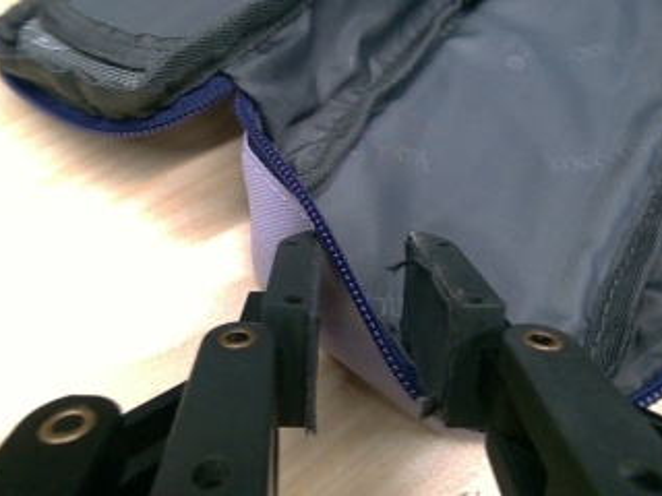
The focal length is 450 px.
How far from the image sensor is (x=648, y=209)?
149mm

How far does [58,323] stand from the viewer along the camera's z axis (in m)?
0.122

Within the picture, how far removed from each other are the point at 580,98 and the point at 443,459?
0.144 metres

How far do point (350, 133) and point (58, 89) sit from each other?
0.302 feet

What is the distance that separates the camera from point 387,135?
0.153 metres

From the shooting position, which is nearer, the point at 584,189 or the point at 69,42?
the point at 69,42

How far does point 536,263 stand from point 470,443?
5.4 cm

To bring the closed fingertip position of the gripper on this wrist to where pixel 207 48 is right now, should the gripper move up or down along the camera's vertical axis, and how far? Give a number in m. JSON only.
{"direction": "up", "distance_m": 0.064}

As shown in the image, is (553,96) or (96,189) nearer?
(96,189)

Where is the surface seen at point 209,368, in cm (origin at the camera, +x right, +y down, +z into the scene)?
(-1.7, 1.7, 6.2)

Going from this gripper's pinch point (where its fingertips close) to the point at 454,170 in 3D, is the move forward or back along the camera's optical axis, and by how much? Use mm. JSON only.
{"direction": "forward", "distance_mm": 38}

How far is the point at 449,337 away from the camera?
76 millimetres

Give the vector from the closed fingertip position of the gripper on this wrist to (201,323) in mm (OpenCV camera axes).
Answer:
(-44, 14, 12)

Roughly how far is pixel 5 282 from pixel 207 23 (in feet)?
0.309

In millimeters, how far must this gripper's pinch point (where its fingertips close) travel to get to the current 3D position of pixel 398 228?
26

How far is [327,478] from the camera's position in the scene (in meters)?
0.111

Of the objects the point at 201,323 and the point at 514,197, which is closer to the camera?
the point at 201,323

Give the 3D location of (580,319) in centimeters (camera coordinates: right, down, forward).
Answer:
(6.6, 1.9, 12.0)

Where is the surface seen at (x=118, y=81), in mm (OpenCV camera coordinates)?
(-62, -48, 129)

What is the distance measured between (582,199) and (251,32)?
0.118 m

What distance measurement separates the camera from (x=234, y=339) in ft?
0.226

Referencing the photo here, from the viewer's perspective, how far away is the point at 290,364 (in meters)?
0.075

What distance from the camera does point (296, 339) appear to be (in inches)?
2.92

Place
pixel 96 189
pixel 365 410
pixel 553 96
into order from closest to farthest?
pixel 365 410 < pixel 96 189 < pixel 553 96

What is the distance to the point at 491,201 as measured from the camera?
0.476 ft

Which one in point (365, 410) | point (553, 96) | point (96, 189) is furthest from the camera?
point (553, 96)

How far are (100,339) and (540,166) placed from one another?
0.151 meters
